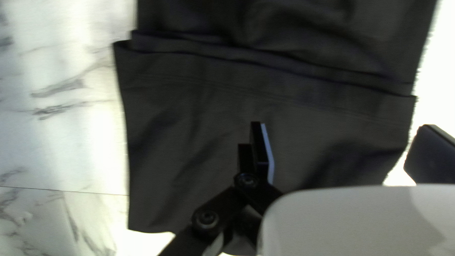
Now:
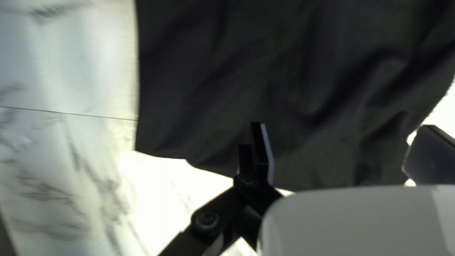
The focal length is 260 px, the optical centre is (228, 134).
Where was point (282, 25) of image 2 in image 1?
[247, 124]
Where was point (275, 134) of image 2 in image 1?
hidden
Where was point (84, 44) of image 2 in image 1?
[81, 135]
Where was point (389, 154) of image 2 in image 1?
hidden
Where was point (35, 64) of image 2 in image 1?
[37, 151]
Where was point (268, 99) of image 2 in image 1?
hidden
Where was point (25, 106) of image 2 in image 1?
[28, 186]
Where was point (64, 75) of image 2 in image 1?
[63, 159]
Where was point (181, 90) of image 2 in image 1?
[167, 175]
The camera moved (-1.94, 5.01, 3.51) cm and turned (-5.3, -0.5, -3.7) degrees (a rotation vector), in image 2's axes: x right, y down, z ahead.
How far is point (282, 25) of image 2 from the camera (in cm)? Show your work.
In image 1: (247, 124)
Lens distortion: small
Corrected for the turn = (247, 124) rotated by (5.3, 0.5, 3.7) degrees = (251, 101)
Parallax in y = 101 - 25 = 76 px
Pixels from centre = 101 - 134 = -33 px
Depth = (focal length × move down - pixels from centre × move ahead) / parallax = (260 × 5.01 - (-33) × 3.51) / 76 = (1302.6 - (-115.83)) / 76 = 1418.43 / 76 = 18.7 cm
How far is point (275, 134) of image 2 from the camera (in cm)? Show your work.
In image 1: hidden, so can't triangulate
Estimated depth ≈ 21.3 cm
